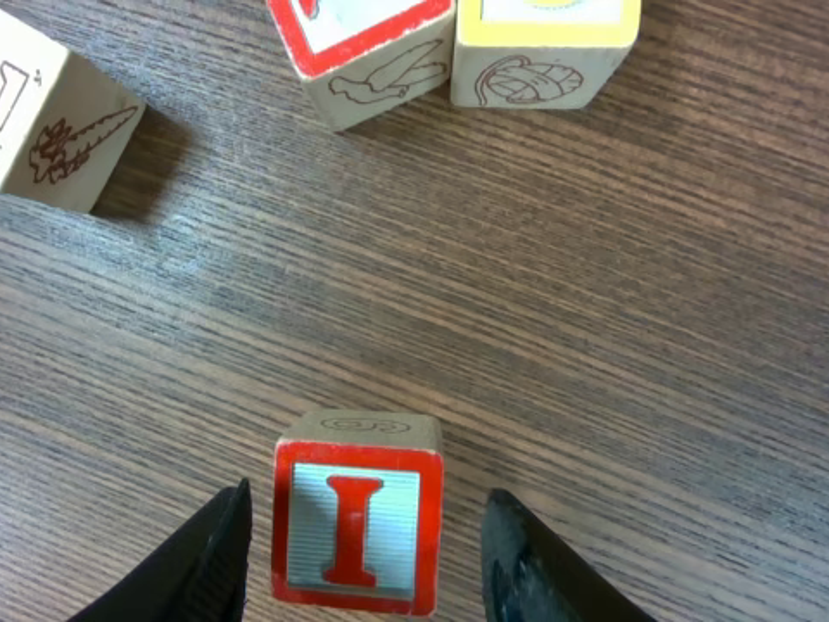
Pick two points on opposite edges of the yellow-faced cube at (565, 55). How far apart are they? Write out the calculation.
True size: about 2.9 cm
Opposite edges: (453, 55), (626, 55)
Apparent size = 626 - 453 = 173 px
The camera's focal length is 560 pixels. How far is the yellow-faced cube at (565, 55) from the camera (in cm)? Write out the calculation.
Depth = focal length * true size / apparent size = 560 * 2.9 / 173 = 9.4 cm
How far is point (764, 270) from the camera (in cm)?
11.7
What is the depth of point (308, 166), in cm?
12.8
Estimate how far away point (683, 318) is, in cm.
11.9
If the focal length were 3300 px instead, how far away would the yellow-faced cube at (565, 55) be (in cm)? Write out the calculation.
Depth = focal length * true size / apparent size = 3300 * 2.9 / 173 = 55.3 cm
